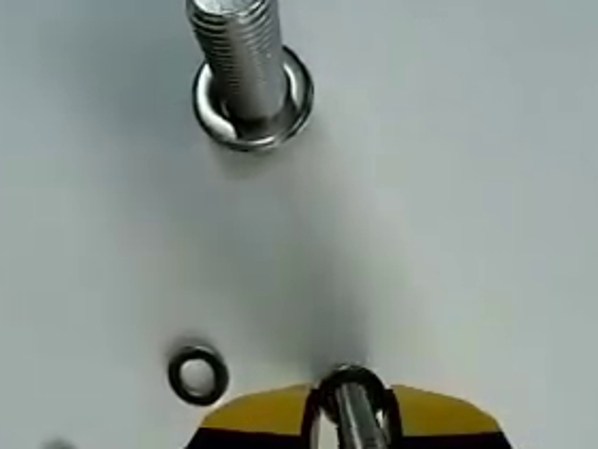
The depth at the spot at pixel (x=406, y=381) is 135 millimetres.
Along the camera's viewing axis, the upright large bolt at pixel (x=246, y=50) is 95 millimetres out.
The distance separating the upright large bolt at pixel (x=246, y=50) and the spot at pixel (x=107, y=334) is roughly 102 millimetres.
